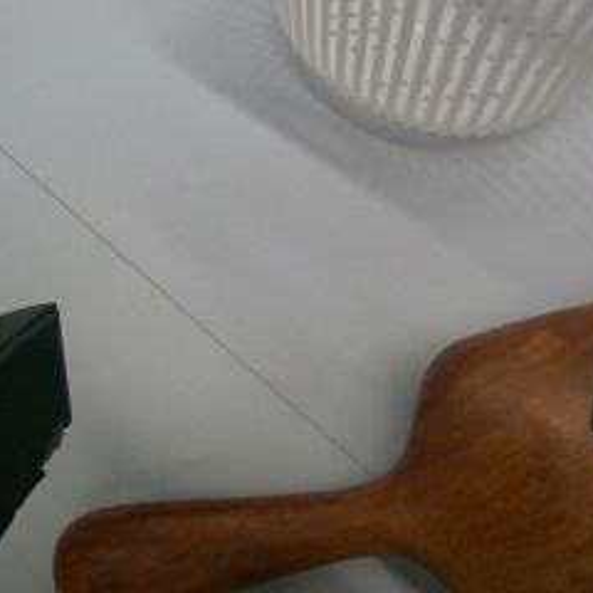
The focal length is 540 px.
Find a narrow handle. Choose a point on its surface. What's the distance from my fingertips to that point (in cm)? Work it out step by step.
Where the fingertips would meet: at (320, 327), depth ~ 11.2 cm
Narrow handle: at (211, 544), depth ~ 14.5 cm
Forward = object depth - fingertip depth = 14.5 - 11.2 = 3.3 cm
Right of the fingertips ~ -2.7 cm
Down from the fingertips ~ 6.1 cm
Distance = sqrt(forward**2 + right**2 + down**2) = sqrt(3.3**2 + (-2.7)**2 + 6.1**2) = 7.4 cm
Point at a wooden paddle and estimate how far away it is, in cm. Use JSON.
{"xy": [507, 502], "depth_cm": 12.4}
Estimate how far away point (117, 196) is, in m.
0.200
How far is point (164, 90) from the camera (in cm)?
21.1
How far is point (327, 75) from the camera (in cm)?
19.2
